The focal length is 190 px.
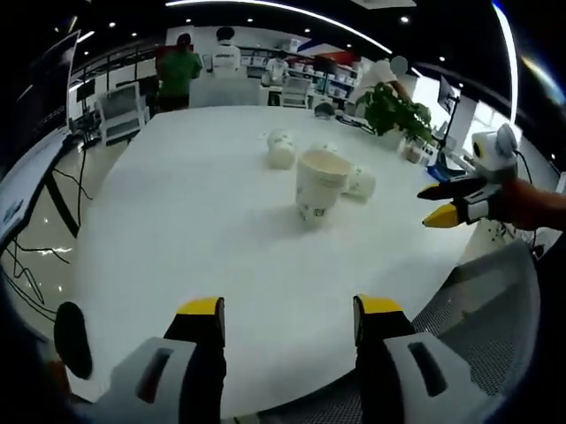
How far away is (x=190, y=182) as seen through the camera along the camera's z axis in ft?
1.102

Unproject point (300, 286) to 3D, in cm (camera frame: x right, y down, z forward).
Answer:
(1.6, 9.0, 21.4)

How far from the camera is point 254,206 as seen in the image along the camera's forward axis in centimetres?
31.1

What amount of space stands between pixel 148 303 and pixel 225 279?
10.6 cm

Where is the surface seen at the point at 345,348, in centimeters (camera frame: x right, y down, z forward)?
(6.3, 14.9, 15.8)

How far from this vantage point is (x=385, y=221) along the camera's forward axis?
1.095ft

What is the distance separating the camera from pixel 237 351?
14.5 centimetres

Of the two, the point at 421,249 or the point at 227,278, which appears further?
the point at 421,249

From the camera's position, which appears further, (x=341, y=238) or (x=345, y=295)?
(x=341, y=238)

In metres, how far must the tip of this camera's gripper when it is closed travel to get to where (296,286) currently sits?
0.098

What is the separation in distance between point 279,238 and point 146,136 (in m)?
0.666

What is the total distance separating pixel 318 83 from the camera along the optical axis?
363.2 centimetres

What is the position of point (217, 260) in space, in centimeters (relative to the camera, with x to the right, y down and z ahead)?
(-8.9, 6.1, 22.3)

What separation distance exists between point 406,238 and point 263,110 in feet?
3.029

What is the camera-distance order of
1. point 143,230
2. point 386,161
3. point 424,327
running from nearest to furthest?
1. point 424,327
2. point 143,230
3. point 386,161

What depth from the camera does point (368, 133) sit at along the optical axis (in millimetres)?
929

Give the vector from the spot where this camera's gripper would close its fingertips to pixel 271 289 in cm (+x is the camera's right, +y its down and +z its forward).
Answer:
(-1.5, 4.0, 8.2)

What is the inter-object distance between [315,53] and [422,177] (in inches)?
229.70

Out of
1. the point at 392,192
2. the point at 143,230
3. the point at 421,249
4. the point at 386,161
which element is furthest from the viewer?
the point at 386,161

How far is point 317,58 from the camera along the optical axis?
304.7cm

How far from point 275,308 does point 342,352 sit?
92mm

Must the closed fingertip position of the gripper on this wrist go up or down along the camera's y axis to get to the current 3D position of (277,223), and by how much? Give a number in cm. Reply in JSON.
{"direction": "up", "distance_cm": 3.3}

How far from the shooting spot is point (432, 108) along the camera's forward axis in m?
3.670

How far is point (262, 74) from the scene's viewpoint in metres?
4.071

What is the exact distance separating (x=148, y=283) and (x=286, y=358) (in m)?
0.186

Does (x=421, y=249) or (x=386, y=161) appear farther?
(x=386, y=161)

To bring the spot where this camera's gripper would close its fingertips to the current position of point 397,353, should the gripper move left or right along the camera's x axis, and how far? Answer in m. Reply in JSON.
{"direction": "right", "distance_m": 0.043}
